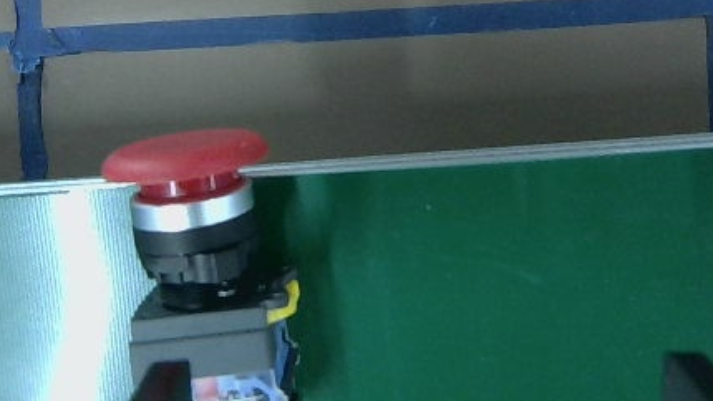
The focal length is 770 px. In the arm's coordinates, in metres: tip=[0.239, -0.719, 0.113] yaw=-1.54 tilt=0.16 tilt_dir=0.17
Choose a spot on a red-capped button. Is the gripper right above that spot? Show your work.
Red-capped button: pixel (193, 164)
Where the gripper would land: (413, 317)
Offset right in the picture ~ -0.055 m
Offset up in the picture ~ 0.043 m
Picture right, in the arm's axes = (cos(yaw), sin(yaw)) = (cos(-1.54), sin(-1.54)) = (0.031, -1.000)
Picture up, in the arm's axes = (-sin(yaw), cos(yaw)) = (1.000, 0.031)
Move = offset right * picture right + offset up * picture up = -0.055 * (0.031, -1.000) + 0.043 * (1.000, 0.031) = (0.041, 0.056) m
Target = tip + move = (0.239, -0.719) + (0.041, 0.056) = (0.280, -0.663) m
Length of the move = sqrt(0.041**2 + 0.056**2) = 0.069 m
Lined up (within 0.02 m)? 0.069 >= 0.02, so no
